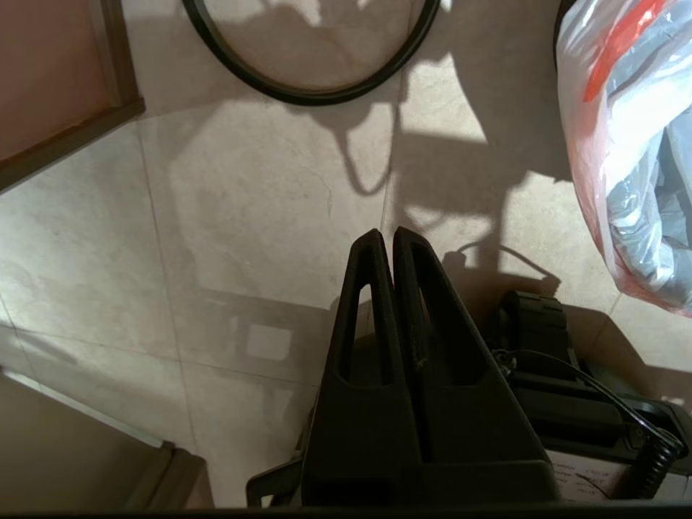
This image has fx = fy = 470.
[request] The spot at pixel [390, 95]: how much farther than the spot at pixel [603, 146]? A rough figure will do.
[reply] Roughly 12 inches.
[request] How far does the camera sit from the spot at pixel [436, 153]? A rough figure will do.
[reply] Roughly 21 inches.
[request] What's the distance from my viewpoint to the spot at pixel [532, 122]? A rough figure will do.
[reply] Roughly 19 inches.
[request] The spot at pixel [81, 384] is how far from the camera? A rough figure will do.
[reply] Roughly 33 inches.
